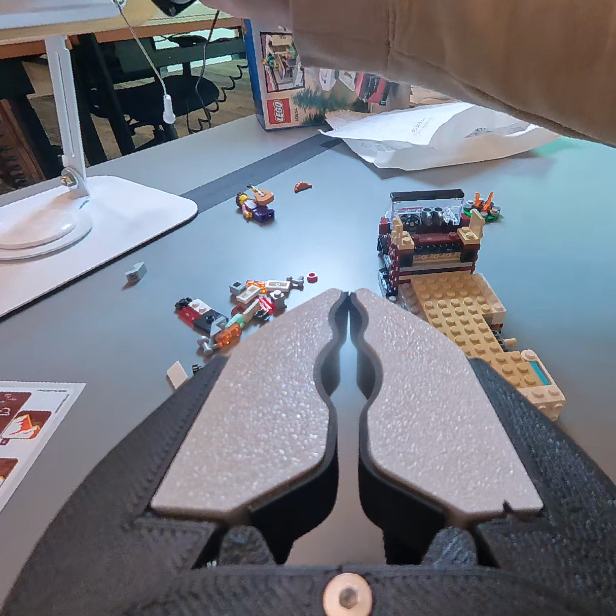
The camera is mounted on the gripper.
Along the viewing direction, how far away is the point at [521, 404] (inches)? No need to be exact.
3 inches
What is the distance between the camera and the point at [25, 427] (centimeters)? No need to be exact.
22 centimeters
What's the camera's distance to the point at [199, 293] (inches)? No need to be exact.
12 inches
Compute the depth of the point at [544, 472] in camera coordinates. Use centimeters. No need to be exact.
6 centimeters
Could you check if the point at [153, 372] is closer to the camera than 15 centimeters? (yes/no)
no
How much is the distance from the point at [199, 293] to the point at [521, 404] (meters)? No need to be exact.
0.25 meters
